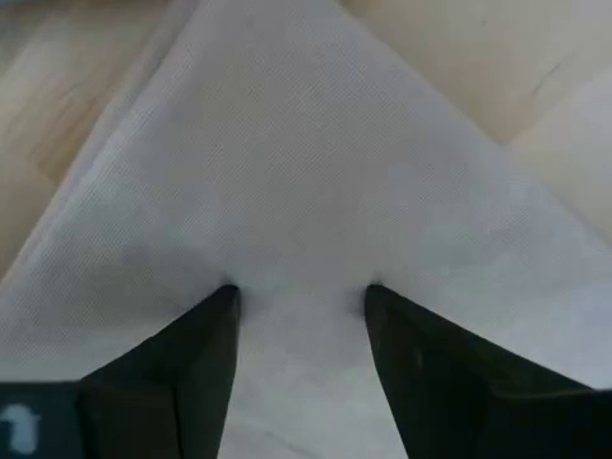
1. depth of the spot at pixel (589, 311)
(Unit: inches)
5.2 inches.
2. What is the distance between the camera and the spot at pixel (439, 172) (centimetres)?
10.5 centimetres.
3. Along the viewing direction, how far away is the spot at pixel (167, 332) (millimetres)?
75 millimetres.
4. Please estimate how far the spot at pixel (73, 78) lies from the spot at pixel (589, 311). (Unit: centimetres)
15.3 centimetres.
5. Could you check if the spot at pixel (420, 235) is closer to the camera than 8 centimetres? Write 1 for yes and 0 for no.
0
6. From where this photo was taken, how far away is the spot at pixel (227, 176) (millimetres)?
95 millimetres.
